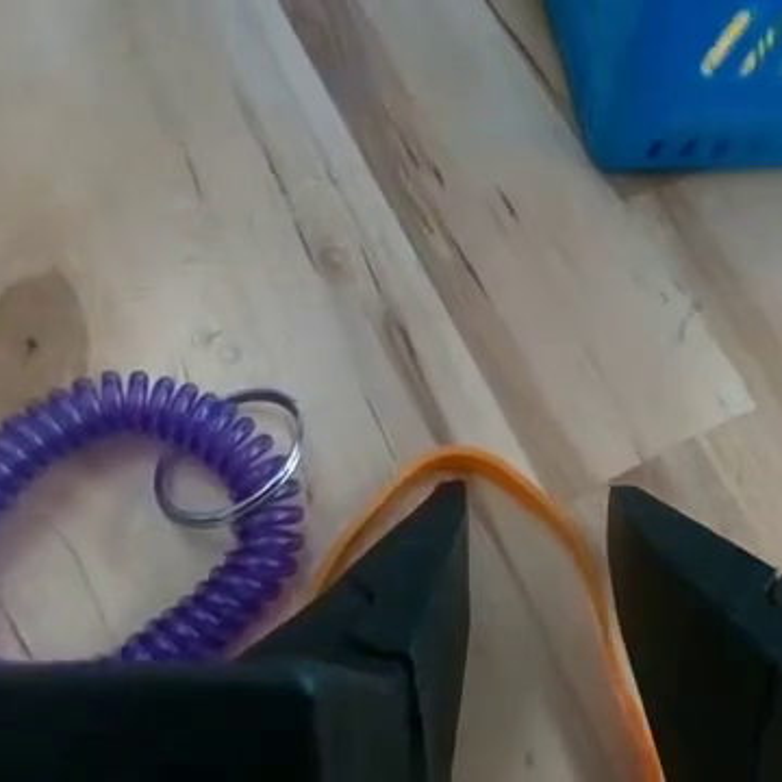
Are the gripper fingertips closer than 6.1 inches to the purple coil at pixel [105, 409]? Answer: yes
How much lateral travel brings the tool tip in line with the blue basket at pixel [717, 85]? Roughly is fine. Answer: Looks like 1 inch to the right.
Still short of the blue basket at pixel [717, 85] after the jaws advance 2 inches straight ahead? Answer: no
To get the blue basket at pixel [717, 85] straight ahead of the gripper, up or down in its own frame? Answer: You'd move up.
